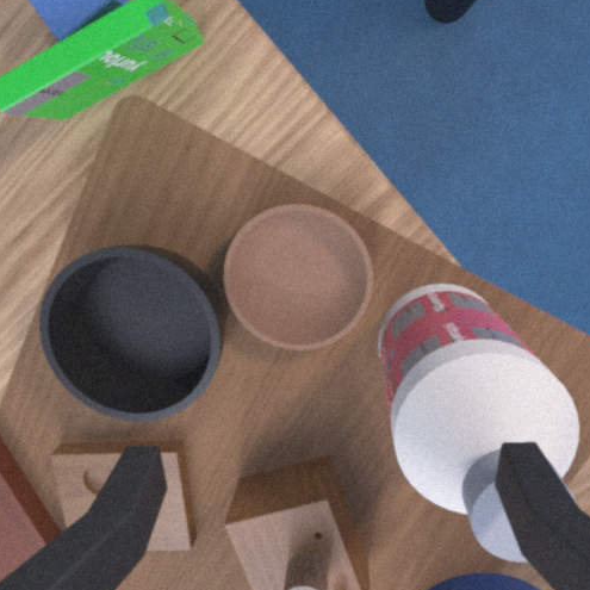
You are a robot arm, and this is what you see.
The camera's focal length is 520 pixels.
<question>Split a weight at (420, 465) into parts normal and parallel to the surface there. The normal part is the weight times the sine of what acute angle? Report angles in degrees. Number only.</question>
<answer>35</answer>
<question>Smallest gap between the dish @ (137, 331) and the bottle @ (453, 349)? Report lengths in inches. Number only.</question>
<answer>3.2</answer>
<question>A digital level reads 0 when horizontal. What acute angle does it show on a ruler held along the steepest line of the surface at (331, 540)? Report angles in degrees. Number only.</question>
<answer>0</answer>
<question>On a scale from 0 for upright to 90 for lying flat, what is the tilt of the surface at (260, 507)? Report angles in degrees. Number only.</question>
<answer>0</answer>
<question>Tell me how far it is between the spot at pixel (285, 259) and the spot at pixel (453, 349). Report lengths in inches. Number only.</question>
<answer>4.5</answer>
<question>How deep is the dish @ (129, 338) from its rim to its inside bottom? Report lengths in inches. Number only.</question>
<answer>1.2</answer>
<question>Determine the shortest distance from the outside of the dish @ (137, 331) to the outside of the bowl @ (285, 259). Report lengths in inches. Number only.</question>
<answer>0.2</answer>
